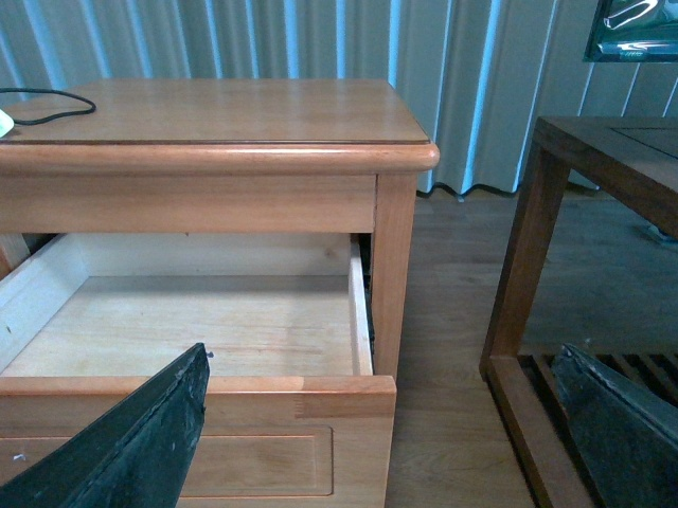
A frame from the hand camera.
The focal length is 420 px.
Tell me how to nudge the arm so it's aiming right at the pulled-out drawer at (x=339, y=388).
Left: 0.8 centimetres; down: 12.2 centimetres
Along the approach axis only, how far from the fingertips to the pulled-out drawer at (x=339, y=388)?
10.2 centimetres
